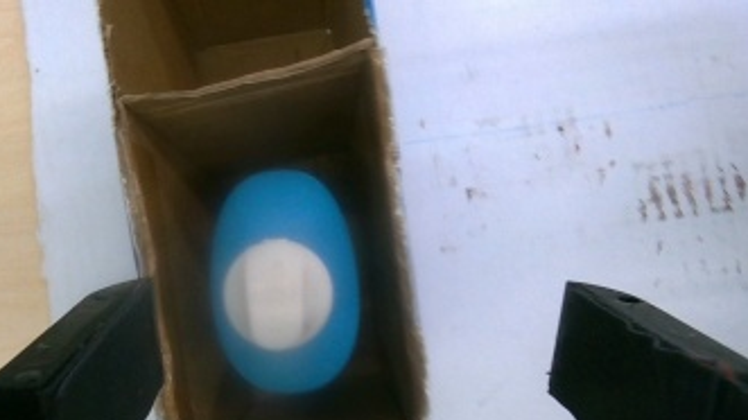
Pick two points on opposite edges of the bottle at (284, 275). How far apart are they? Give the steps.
Real size ≈ 8.0 cm
Opposite edges: (284, 170), (284, 391)
Apparent size = 391 - 170 = 221 px
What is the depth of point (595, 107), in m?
0.333
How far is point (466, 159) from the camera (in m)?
0.337
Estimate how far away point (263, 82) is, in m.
0.184
